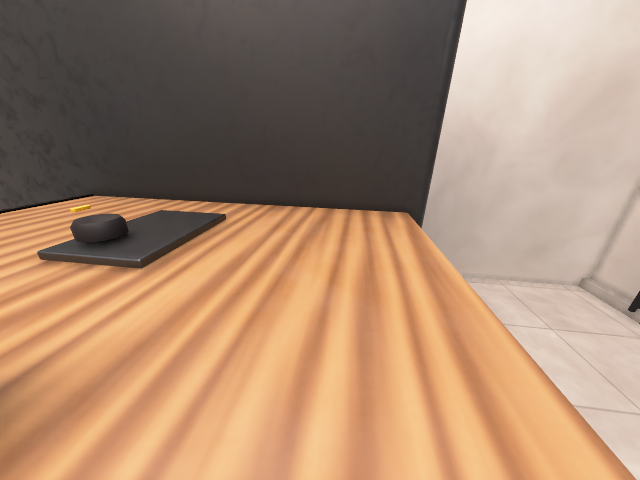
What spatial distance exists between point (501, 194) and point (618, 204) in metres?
0.783

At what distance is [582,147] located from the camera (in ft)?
5.092

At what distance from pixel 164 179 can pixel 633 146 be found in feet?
8.659

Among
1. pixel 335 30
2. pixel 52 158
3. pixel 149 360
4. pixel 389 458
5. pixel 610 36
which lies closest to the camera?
pixel 389 458

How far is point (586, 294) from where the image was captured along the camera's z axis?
5.875 feet

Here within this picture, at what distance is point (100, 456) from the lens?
0.339ft

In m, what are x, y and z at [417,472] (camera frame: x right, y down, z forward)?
(0.042, 0.101, 0.101)

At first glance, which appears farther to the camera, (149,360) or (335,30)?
(335,30)

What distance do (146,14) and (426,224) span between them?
188.1cm

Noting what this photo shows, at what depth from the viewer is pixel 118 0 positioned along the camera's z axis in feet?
1.410

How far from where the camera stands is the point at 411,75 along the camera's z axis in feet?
1.368

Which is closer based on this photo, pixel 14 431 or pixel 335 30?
pixel 14 431

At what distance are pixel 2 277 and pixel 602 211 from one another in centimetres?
277.6

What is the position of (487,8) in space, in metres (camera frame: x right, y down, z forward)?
(0.980, -1.354, 1.360)

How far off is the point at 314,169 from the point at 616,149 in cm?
226.7

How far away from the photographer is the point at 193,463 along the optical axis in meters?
0.102

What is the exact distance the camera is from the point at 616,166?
156.8 cm

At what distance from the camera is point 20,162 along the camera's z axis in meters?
0.579

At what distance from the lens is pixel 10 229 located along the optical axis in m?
0.357

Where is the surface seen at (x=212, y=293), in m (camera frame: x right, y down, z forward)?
(-0.101, 0.050, 0.217)

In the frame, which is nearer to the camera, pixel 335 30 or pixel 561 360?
pixel 335 30

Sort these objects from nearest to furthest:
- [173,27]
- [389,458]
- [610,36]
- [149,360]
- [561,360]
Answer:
1. [389,458]
2. [149,360]
3. [173,27]
4. [561,360]
5. [610,36]

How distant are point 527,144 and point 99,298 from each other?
2232mm
